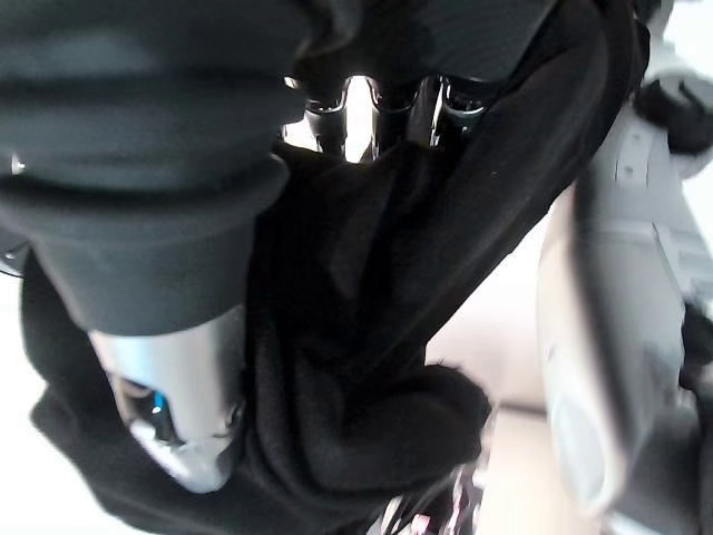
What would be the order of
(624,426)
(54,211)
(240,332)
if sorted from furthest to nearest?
(624,426), (240,332), (54,211)

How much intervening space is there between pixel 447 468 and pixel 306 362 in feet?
0.137

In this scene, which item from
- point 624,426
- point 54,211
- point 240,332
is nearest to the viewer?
point 54,211

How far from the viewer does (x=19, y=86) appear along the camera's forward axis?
4.1cm

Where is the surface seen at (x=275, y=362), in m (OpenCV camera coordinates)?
(-0.014, 0.017, 0.074)

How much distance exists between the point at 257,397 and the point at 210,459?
17 millimetres

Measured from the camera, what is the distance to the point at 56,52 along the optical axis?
0.039m

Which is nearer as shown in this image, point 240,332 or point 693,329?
point 240,332

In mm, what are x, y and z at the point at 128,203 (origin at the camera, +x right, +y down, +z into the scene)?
(-29, -11, 49)

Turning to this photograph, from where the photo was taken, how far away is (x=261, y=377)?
0.243ft

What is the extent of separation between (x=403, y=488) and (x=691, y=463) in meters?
0.110

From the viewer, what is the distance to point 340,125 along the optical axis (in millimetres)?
121

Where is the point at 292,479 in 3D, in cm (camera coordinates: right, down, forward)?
(-1.0, 4.1, 7.5)

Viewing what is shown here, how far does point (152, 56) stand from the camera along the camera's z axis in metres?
0.040

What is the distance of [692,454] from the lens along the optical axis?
0.117m

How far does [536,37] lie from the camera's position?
0.259ft

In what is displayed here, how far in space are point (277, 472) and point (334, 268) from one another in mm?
46

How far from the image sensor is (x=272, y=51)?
0.048 metres

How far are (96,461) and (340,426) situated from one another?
0.061m

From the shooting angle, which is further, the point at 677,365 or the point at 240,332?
the point at 677,365

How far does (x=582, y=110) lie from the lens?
0.267 ft

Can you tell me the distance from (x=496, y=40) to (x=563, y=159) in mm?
34

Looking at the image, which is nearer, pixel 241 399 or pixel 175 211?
pixel 175 211
